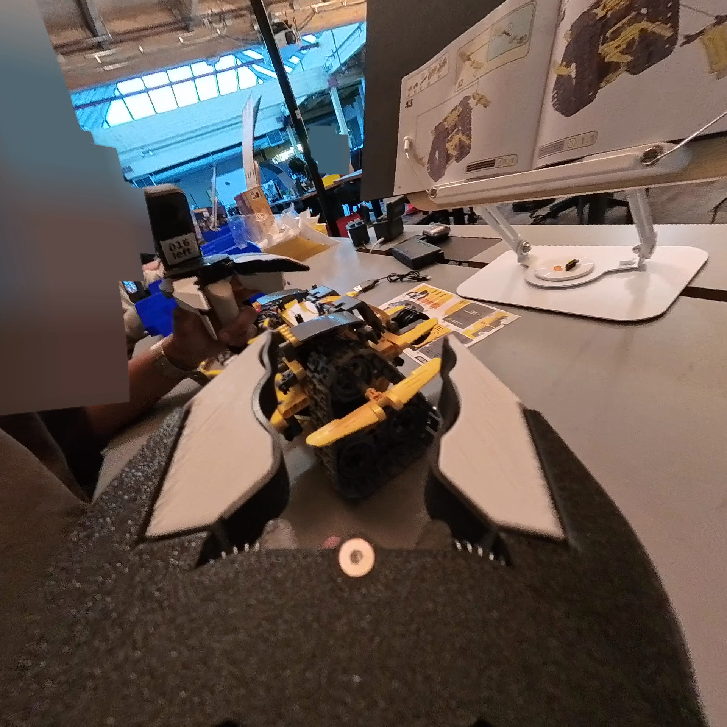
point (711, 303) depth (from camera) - 272 mm.
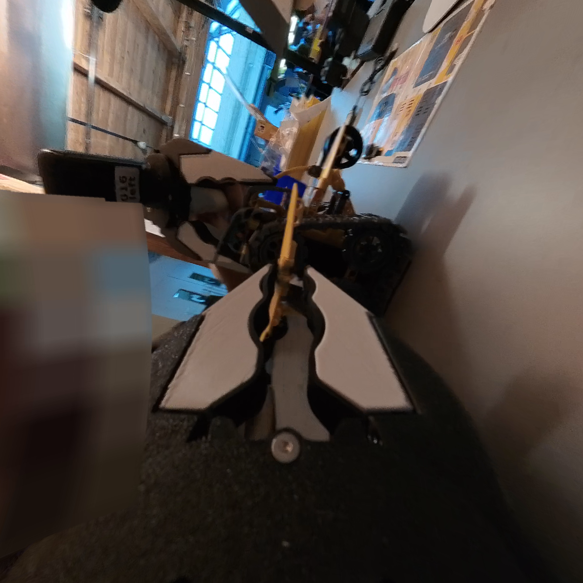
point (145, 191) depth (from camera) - 261 mm.
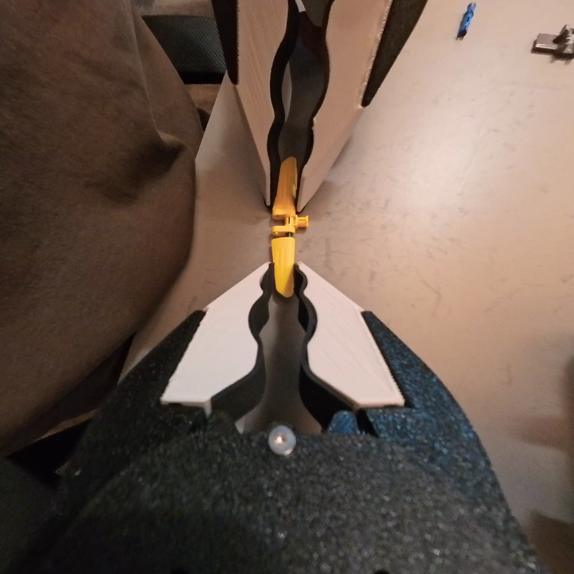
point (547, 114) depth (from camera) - 155 mm.
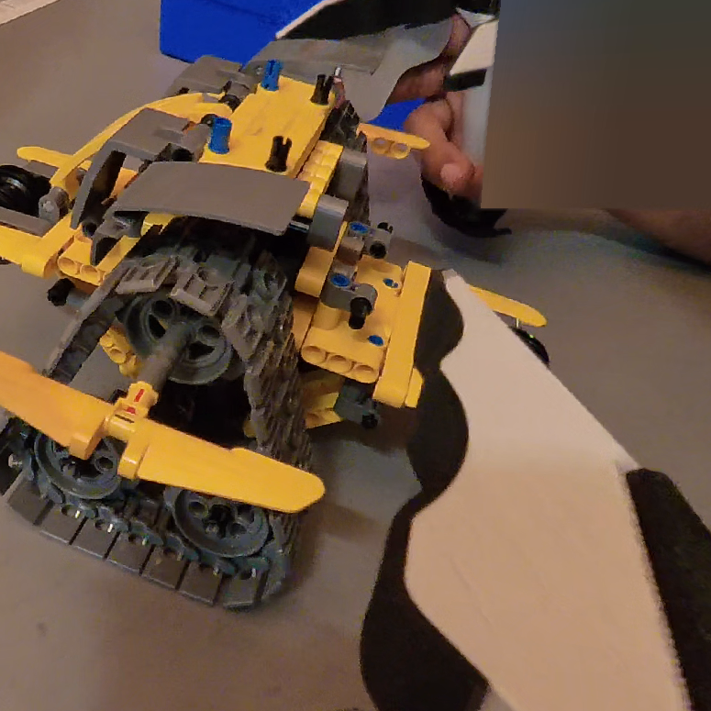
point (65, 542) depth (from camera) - 221 mm.
